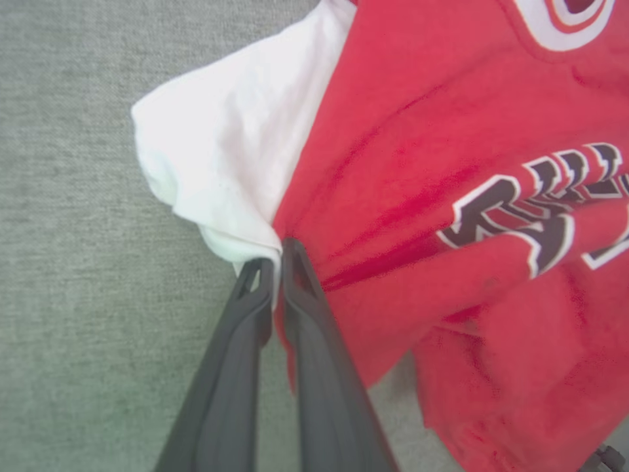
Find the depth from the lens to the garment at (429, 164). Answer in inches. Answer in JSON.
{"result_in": 4.9}
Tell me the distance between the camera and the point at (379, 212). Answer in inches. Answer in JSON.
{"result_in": 4.6}
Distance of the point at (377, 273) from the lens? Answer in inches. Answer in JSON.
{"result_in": 4.4}
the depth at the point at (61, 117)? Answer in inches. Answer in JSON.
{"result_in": 3.8}
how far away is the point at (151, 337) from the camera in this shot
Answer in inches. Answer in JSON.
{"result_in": 4.0}
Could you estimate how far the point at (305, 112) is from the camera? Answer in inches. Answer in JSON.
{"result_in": 4.4}
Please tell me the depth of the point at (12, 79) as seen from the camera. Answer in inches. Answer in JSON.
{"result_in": 3.6}
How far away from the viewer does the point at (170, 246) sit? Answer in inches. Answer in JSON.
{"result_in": 4.1}
